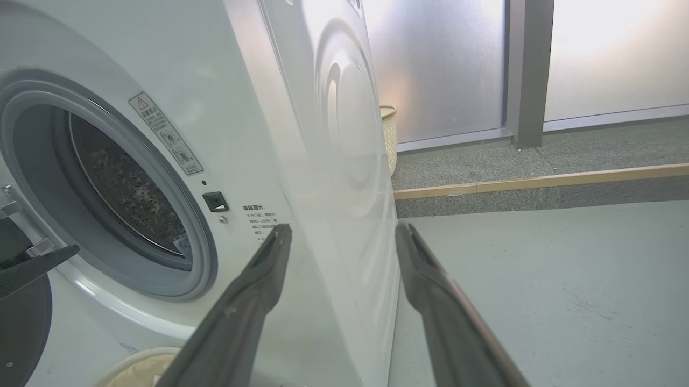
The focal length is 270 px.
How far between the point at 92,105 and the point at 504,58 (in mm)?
1151

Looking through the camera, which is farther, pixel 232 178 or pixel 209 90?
pixel 232 178

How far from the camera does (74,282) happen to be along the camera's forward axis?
470mm

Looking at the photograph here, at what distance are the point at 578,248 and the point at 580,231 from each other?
7.6cm

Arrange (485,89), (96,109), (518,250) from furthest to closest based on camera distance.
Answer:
(485,89)
(518,250)
(96,109)

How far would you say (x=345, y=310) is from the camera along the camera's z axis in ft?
1.08

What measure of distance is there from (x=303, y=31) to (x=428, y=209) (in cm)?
83.1

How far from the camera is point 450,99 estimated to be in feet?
3.46

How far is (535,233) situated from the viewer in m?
0.79

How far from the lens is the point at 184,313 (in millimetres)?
441

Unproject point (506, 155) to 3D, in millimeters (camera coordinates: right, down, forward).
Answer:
(620, -137, 987)

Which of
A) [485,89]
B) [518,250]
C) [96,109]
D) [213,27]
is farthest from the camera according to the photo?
[485,89]

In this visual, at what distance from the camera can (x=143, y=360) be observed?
0.48m

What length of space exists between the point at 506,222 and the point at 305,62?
86.4cm

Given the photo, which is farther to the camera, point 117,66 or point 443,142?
point 443,142

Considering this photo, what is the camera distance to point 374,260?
0.47 metres

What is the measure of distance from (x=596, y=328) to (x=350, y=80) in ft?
2.31

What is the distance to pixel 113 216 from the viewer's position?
0.49m

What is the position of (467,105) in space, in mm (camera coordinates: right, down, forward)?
(504, -348, 1052)

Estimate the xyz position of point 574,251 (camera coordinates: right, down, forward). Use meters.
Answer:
(0.637, 0.163, 0.703)

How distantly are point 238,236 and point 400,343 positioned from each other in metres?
0.49

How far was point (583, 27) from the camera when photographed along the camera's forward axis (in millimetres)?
824

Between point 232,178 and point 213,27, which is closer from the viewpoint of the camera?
point 213,27
